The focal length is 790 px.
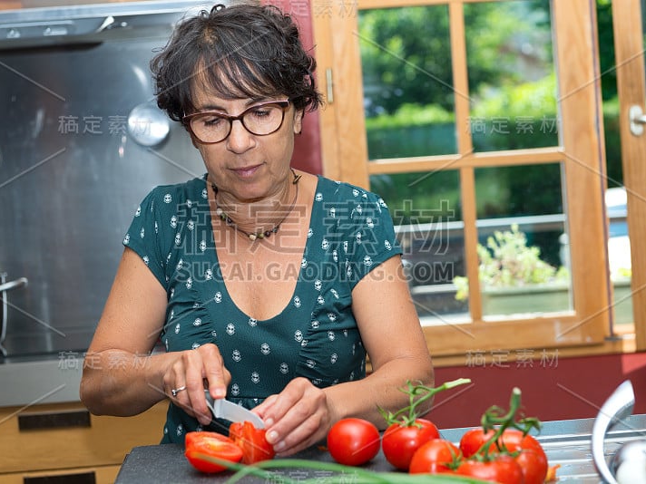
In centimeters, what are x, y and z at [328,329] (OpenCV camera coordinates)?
(1, 14, 127)

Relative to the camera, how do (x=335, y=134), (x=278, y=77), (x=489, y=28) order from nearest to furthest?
(x=278, y=77) → (x=335, y=134) → (x=489, y=28)

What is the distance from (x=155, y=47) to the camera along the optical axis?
199cm

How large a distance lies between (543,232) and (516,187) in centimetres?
15

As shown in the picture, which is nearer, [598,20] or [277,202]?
[277,202]

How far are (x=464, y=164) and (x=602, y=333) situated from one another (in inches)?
22.6

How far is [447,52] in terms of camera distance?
7.14 feet

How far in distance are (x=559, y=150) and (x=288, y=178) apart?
1.00m

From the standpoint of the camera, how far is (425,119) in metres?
2.23

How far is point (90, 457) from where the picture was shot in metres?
1.70

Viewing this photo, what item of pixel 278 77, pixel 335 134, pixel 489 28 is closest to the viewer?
pixel 278 77

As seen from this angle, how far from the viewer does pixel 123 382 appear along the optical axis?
1.16 m

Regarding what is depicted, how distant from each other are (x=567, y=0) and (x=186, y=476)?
1.65 m

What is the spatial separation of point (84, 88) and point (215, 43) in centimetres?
96

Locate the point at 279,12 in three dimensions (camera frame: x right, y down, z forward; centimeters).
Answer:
(-7, -39, 133)

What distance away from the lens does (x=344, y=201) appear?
1.37 metres

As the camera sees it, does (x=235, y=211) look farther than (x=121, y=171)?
No

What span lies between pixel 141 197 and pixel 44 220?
265 millimetres

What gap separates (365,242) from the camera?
131 cm

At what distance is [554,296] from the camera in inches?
84.3

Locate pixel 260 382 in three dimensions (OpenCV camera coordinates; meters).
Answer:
(-0.10, 0.23, 1.27)

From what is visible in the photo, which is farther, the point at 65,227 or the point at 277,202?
the point at 65,227

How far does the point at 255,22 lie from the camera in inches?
48.3
